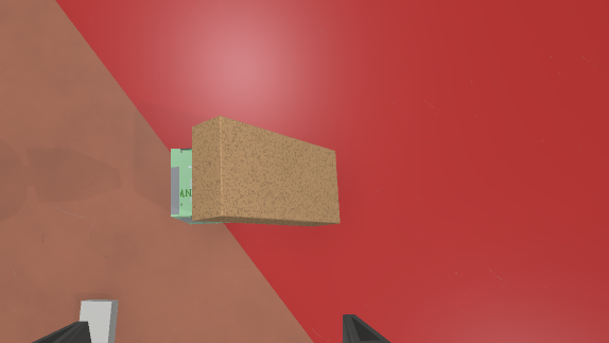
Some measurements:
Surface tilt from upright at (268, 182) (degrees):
43
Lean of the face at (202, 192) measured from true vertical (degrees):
47
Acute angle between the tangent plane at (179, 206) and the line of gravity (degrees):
90
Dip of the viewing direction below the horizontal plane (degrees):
77
